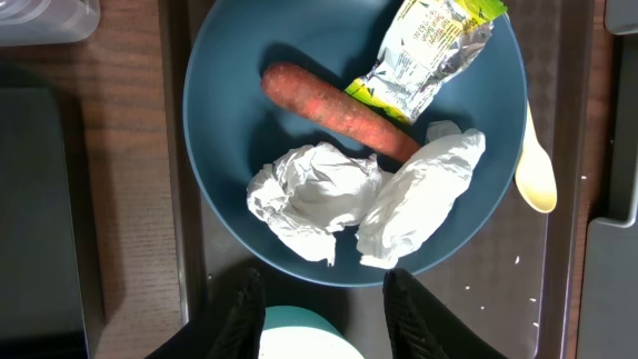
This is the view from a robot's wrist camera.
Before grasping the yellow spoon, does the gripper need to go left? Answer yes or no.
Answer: No.
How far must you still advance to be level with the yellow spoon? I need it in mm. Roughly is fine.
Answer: 175
